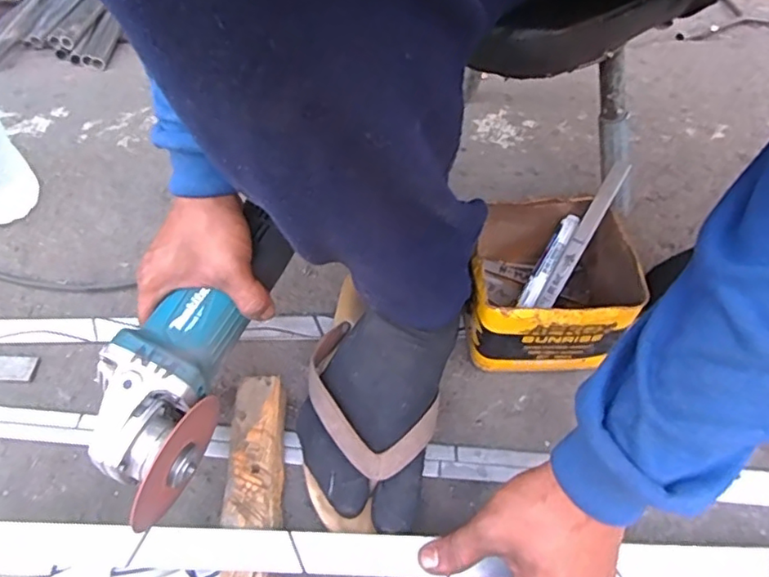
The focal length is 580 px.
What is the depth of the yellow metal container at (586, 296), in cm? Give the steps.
Edges: (471, 295), (648, 295)
Physical span ≈ 14.9 cm
Span in the image = 648 - 471 = 177 px
Depth = focal length · physical span / span in the image = 580 · 14.9 / 177 = 48.8 cm
